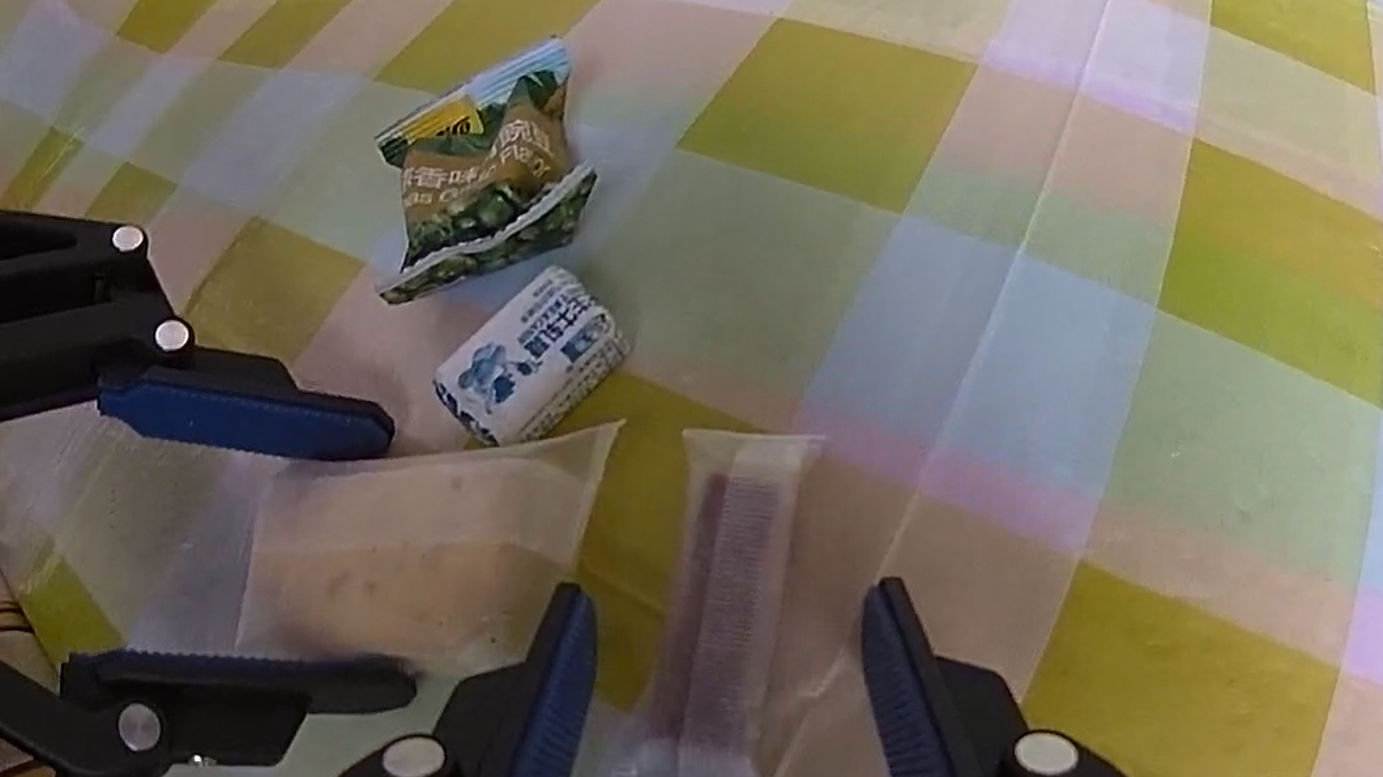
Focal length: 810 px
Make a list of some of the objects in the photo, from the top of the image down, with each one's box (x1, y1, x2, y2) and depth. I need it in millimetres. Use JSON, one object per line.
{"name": "green snack packet", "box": [377, 39, 597, 303], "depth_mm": 157}
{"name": "blue white wrapped candy", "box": [434, 266, 628, 444], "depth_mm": 142}

